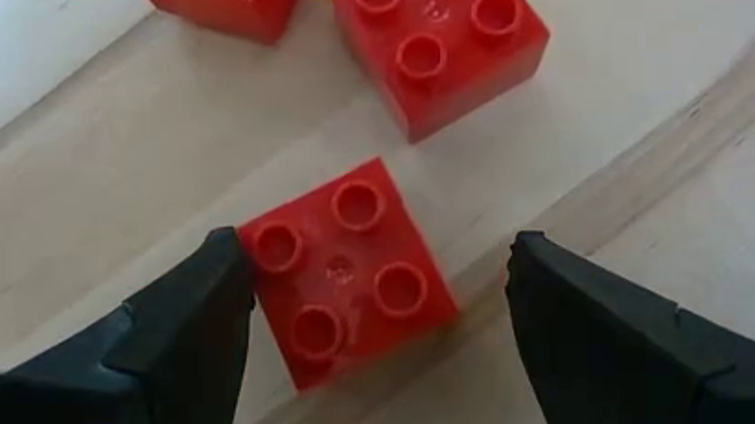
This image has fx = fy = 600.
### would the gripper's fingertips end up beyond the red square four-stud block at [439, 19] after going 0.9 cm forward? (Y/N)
N

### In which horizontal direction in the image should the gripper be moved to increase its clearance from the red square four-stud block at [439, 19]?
left

